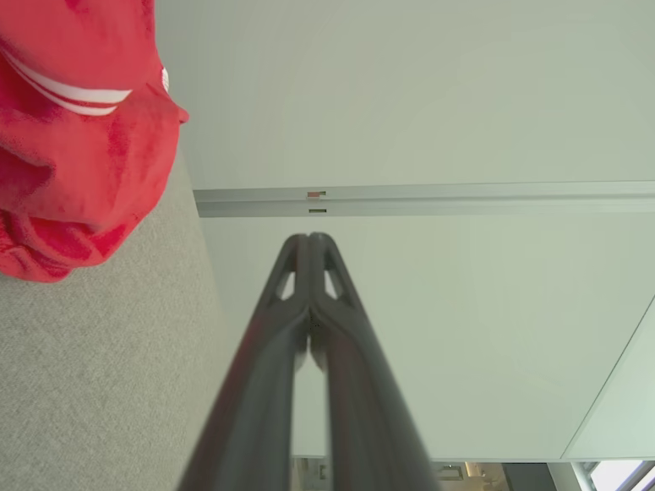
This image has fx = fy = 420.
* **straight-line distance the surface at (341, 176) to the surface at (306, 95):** 0.161 metres.
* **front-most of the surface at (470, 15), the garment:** The garment.
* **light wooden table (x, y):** Not in view.
